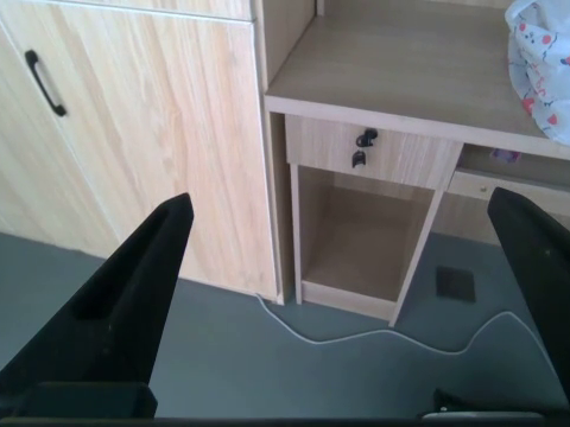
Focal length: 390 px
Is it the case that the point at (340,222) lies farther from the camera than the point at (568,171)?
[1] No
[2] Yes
2
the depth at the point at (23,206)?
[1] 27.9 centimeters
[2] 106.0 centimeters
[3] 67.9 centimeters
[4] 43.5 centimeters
2
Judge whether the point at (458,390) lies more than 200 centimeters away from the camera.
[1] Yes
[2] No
2
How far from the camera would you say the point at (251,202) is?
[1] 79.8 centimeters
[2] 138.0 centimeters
1
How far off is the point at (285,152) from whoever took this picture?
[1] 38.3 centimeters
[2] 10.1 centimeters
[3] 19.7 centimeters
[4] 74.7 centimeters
4
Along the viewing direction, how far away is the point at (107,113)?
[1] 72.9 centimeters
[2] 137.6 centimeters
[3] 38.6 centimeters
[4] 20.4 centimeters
1
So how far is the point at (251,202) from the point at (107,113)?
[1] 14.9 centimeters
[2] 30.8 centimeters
2
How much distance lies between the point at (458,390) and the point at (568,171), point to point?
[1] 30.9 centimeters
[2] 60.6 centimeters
2
